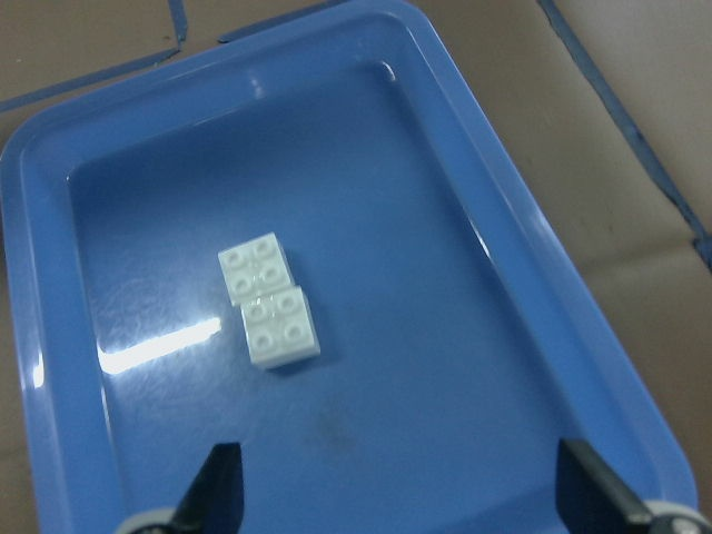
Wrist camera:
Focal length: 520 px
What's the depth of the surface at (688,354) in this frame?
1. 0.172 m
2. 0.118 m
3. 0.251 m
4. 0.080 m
3
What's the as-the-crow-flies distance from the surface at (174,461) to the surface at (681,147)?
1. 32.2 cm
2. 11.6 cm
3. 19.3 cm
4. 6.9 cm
1
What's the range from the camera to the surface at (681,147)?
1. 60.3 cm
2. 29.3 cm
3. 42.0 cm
2
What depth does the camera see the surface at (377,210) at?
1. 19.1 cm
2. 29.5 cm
2
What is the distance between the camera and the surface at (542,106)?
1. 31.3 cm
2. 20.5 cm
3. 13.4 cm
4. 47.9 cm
1
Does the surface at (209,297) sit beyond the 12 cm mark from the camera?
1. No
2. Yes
2
